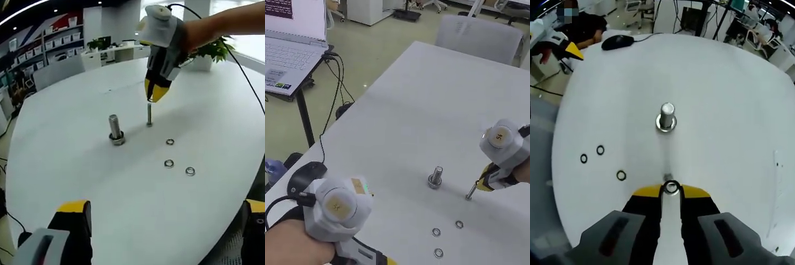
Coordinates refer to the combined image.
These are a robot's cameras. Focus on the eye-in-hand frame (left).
How far back from the lens is the surface at (54, 218) in centimeters? Digits only.
7.6
What is the depth value of the thin small upright bolt at (149, 116) in centimeters? Digits only.
33.5
Does the surface at (242, 151) fall at a range of less than 51 cm from the camera?
yes
Depth check: is the surface at (68, 144) in front of the surface at (92, 184) from the camera's point of view?
no
In this picture, how far from the camera is the large upright bolt at (116, 128) in centimeters? Digits only.
29.0
